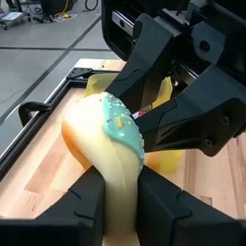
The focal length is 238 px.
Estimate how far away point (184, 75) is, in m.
0.15
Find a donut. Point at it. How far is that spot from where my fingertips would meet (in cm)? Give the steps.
Where the fingertips would meet: pixel (118, 168), depth ≈ 11.0 cm
Donut: pixel (105, 151), depth ≈ 8.1 cm
Forward = object depth − fingertip depth = 8.1 − 11.0 = -2.9 cm
Right of the fingertips ≈ -0.7 cm
Down from the fingertips ≈ -1.1 cm
Distance = √(forward² + right² + down²) = √((-2.9)² + (-0.7)² + (-1.1)²) = 3.2 cm
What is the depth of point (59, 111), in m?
0.59
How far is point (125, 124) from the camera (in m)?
0.09
